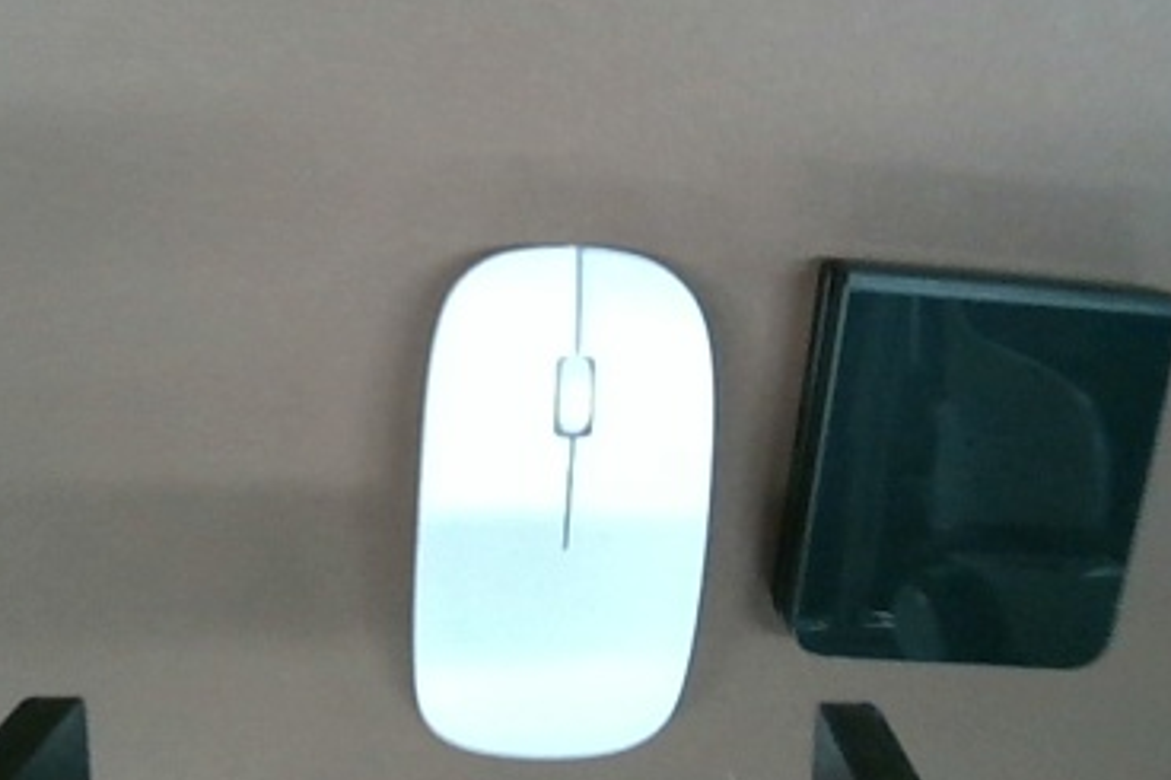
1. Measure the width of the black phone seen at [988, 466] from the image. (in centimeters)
about 7.5 centimeters
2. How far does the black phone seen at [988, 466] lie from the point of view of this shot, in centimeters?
about 25.1 centimeters
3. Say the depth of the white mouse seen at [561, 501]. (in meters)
about 0.236 meters
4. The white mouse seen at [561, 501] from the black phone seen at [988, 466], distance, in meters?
about 0.089 meters
